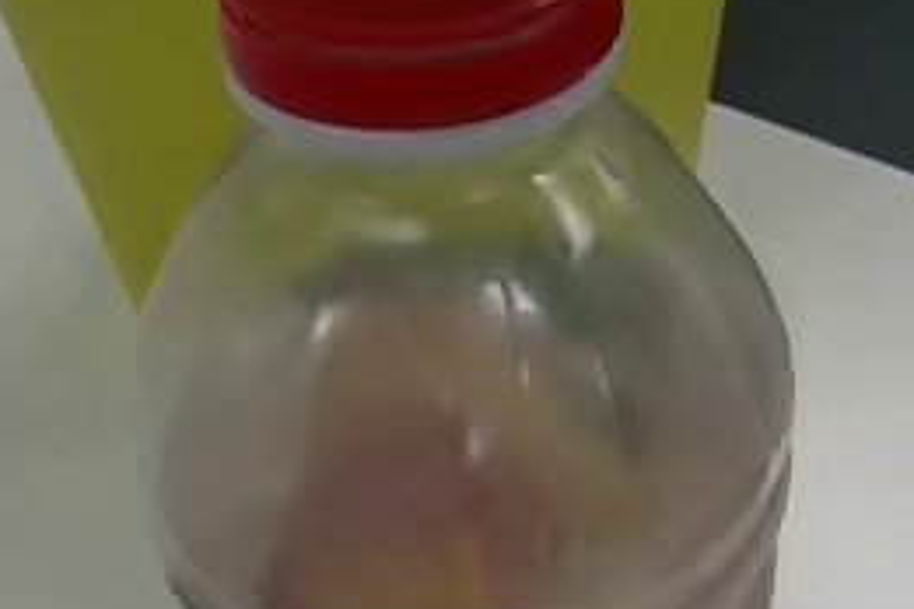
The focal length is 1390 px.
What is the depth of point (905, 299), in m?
0.370
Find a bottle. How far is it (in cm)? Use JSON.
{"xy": [478, 467], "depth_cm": 11.5}
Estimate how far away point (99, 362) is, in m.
0.370
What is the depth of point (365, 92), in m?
0.101
